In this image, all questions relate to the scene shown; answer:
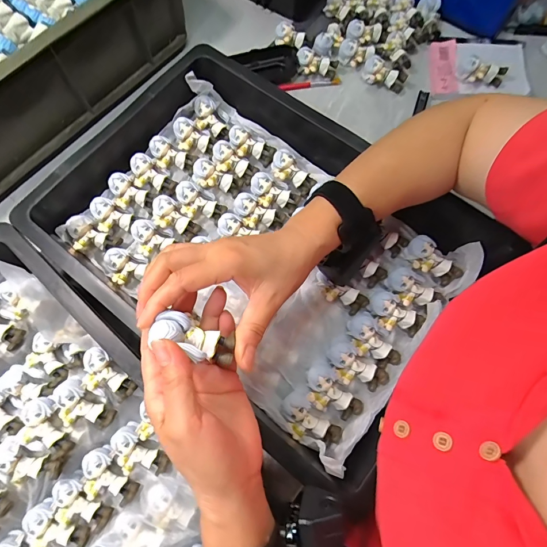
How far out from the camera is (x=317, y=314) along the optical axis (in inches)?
14.46

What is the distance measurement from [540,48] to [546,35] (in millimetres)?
20

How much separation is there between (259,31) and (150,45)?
16.6 centimetres

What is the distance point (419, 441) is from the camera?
0.22 meters

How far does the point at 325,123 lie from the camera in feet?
1.23

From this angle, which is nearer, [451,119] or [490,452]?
[490,452]

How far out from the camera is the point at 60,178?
1.182 ft

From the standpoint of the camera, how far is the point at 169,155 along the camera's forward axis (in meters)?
0.41

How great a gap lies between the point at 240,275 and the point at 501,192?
0.685ft

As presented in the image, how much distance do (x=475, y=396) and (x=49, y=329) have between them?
398 millimetres

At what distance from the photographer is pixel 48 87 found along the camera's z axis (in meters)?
0.41

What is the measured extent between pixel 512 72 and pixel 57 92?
0.57 m

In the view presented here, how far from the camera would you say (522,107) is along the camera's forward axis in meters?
0.27

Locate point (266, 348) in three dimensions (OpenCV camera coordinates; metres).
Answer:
(-0.008, 0.082, 0.354)

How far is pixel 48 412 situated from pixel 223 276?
23.3 cm

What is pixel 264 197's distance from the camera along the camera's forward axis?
0.40 meters

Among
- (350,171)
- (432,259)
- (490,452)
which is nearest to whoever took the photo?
(490,452)

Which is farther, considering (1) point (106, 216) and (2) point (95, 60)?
(2) point (95, 60)

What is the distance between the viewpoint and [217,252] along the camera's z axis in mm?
240

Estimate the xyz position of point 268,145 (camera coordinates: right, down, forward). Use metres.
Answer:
(-0.006, -0.163, 0.430)

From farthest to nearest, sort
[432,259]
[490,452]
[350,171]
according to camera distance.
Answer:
1. [432,259]
2. [350,171]
3. [490,452]

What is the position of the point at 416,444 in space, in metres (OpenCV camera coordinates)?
(0.095, 0.114, 0.218)
